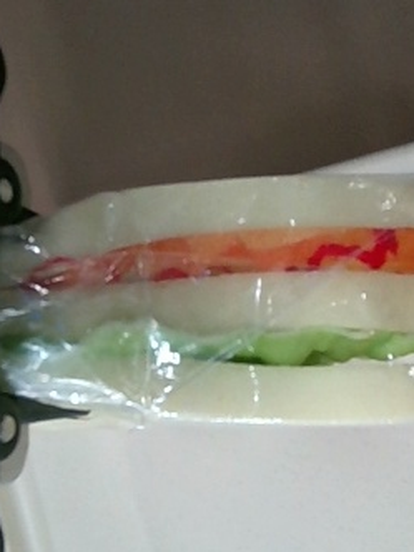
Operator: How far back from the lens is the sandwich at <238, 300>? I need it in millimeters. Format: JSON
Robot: {"answer_mm": 113}
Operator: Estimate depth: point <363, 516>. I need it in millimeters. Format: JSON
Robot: {"answer_mm": 225}
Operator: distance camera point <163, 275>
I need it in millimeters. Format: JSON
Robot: {"answer_mm": 117}
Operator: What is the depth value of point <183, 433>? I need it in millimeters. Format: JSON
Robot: {"answer_mm": 259}
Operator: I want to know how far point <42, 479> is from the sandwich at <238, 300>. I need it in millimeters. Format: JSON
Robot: {"answer_mm": 222}
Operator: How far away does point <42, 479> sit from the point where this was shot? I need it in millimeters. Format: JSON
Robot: {"answer_mm": 298}
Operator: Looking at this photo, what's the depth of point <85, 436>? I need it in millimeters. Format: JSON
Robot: {"answer_mm": 283}
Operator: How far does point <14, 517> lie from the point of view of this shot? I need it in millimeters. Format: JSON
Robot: {"answer_mm": 303}
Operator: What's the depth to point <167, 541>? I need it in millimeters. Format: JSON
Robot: {"answer_mm": 267}
